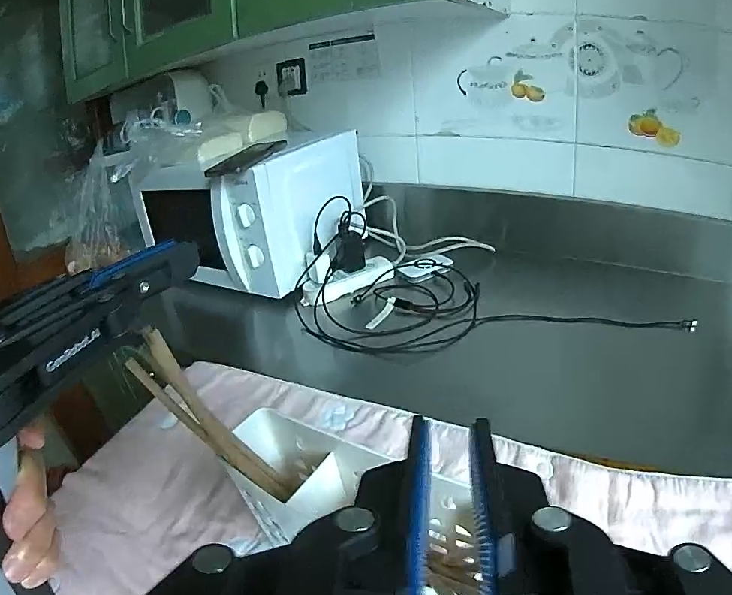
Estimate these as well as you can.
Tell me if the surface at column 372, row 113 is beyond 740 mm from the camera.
Yes
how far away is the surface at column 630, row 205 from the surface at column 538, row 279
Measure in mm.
238 mm
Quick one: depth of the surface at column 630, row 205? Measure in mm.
Estimated at 762 mm.
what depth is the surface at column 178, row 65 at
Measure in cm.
Its depth is about 90.3 cm.
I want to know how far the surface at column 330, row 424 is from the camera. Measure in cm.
Somewhere near 52.3 cm.
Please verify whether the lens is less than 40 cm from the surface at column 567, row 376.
No
